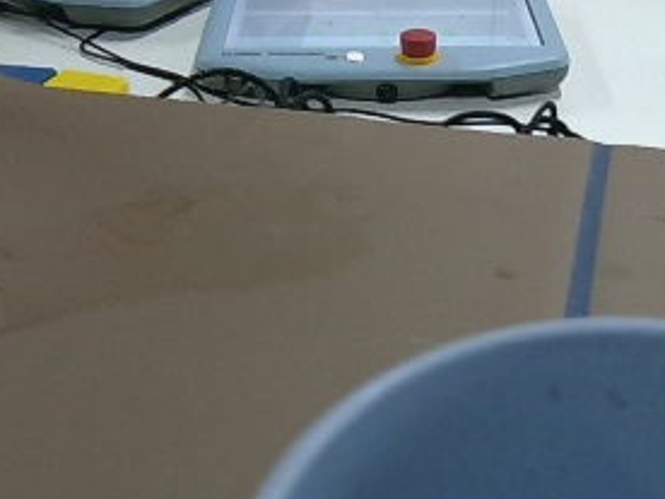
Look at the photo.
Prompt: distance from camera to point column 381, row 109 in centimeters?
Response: approximately 86.6 cm

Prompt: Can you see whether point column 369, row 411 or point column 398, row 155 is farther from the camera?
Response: point column 398, row 155

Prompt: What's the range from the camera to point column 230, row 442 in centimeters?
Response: approximately 40.1 cm

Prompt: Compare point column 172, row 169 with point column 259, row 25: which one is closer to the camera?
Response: point column 172, row 169

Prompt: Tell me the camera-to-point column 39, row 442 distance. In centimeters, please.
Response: approximately 40.5 cm

